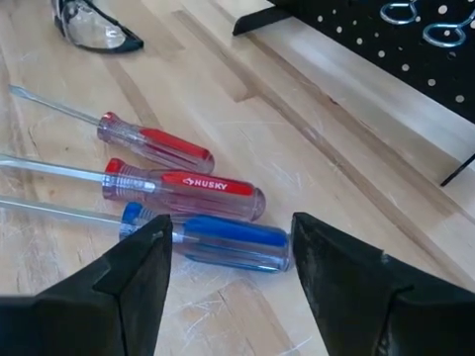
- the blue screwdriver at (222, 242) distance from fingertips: 81 mm
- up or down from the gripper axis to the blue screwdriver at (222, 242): down
